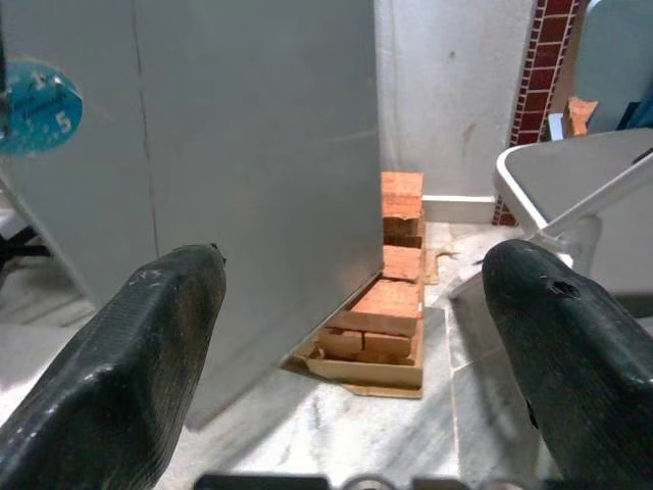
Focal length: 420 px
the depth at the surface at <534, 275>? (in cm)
It's roughly 8.1 cm from the lens.
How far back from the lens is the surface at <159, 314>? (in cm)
Roughly 6.7 cm.
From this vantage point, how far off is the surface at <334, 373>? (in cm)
It's 88.4 cm away.
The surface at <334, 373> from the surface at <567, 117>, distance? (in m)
0.789 m or so.
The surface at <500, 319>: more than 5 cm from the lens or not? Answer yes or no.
Yes
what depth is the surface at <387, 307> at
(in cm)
That's 80.1 cm.
